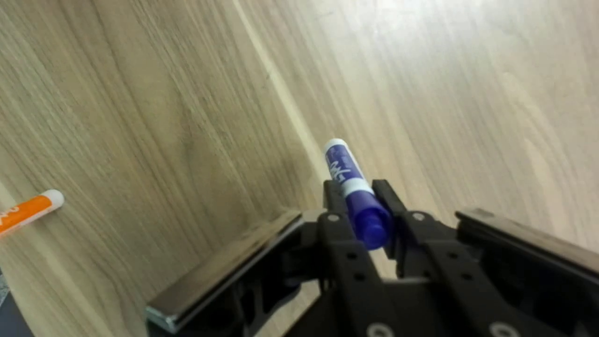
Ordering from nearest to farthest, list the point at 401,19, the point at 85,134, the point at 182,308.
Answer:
the point at 182,308
the point at 401,19
the point at 85,134

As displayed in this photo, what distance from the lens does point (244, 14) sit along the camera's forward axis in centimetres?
27.8

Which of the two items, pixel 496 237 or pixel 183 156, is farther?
pixel 183 156

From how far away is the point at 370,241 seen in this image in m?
0.135

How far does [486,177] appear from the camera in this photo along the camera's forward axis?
31.4cm

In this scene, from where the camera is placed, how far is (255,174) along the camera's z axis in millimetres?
311

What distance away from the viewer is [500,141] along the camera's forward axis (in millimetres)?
305

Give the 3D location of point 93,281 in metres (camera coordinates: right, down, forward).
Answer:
(-0.202, 0.108, 0.334)

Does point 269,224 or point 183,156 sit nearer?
point 269,224

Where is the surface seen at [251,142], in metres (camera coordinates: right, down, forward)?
(-0.044, -0.024, 0.303)

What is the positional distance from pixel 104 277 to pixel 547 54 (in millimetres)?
447

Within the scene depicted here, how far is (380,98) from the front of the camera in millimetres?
295

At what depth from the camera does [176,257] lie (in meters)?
0.329

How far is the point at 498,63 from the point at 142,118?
306mm

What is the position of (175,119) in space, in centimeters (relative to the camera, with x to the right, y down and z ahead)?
(-10.9, -4.4, 29.8)

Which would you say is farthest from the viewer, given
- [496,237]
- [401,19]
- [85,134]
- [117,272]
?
[117,272]

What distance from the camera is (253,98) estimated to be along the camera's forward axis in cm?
29.4

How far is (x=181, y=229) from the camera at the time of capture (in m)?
0.322

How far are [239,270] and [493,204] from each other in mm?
297

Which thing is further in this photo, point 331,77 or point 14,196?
point 14,196

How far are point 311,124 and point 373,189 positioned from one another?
0.152m

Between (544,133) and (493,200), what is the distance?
0.236 feet

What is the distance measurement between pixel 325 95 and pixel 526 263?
0.217m
